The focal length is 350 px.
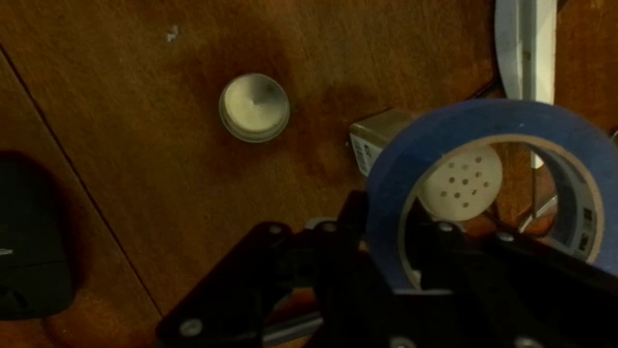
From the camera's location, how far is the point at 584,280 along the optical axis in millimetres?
98

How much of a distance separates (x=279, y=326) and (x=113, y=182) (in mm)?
179

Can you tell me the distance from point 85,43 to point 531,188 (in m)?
0.344

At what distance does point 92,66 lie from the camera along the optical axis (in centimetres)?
21.1

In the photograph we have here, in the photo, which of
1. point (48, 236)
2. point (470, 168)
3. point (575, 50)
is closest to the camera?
point (470, 168)

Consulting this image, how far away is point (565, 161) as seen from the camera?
139 millimetres

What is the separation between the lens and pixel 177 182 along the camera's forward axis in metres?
0.239

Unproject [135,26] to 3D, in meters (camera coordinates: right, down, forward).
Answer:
(-0.104, -0.088, 0.210)

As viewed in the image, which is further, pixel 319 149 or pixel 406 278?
pixel 319 149

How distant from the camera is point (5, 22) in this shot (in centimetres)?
19.6

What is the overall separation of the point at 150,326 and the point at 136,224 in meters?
0.082

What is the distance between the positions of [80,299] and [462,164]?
262 mm

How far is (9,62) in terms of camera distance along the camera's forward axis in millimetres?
201

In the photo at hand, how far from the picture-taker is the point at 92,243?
0.784 ft

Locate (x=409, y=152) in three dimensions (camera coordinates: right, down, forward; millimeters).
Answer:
(39, -9, 141)

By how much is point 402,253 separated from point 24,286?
0.223 metres

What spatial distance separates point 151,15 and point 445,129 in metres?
0.180

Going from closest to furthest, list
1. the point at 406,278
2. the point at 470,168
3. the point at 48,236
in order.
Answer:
the point at 406,278 < the point at 470,168 < the point at 48,236

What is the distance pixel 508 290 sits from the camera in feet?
0.290

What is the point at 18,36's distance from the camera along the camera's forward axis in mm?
199

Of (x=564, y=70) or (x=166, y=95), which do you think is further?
(x=564, y=70)

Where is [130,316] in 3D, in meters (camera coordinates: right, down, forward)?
(-0.132, 0.103, 0.259)
